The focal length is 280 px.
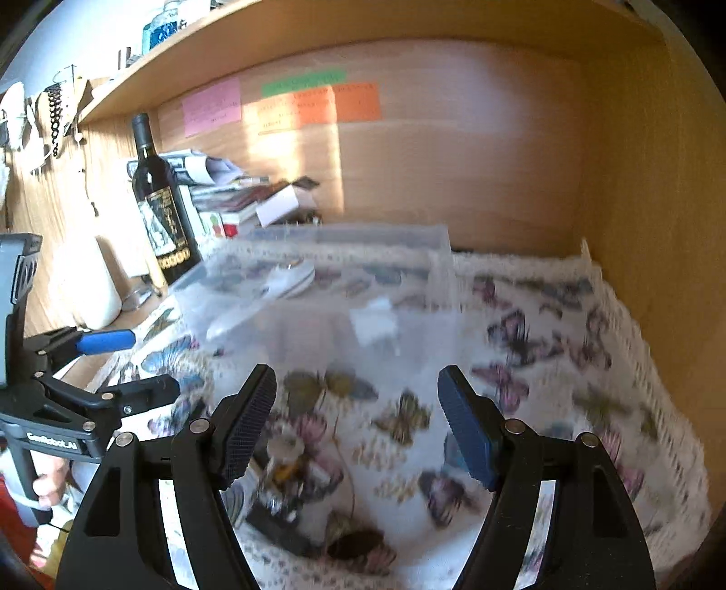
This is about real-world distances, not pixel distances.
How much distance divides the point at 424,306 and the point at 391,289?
49mm

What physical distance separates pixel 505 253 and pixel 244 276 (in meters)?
0.399

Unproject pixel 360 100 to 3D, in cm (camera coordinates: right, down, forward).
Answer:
(0.6, -28.8, 32.9)

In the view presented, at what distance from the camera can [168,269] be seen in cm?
34.8

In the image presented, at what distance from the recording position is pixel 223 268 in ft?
1.257

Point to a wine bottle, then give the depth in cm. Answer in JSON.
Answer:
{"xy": [161, 204], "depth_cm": 30.0}

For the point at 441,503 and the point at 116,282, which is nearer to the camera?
the point at 441,503

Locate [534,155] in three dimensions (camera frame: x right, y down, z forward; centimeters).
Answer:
(25.6, -20.9, 30.3)

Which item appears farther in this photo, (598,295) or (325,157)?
(325,157)

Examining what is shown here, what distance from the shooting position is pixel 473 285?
0.320 metres

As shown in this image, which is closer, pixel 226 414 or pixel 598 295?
pixel 226 414

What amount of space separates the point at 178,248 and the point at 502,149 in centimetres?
48.5

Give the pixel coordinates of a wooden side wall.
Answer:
(658, 227)

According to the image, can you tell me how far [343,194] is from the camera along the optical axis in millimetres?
423

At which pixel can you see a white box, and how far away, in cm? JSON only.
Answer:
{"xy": [284, 204], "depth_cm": 37.8}

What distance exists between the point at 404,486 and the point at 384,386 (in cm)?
8.3

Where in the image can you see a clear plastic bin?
(409, 336)

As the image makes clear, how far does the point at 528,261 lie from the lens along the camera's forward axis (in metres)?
0.330

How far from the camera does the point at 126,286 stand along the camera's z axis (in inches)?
15.75

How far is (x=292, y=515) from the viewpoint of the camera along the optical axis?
0.130m

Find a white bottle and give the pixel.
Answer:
(102,282)

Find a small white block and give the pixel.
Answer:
(375, 320)

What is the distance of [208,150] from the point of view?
42.1 centimetres
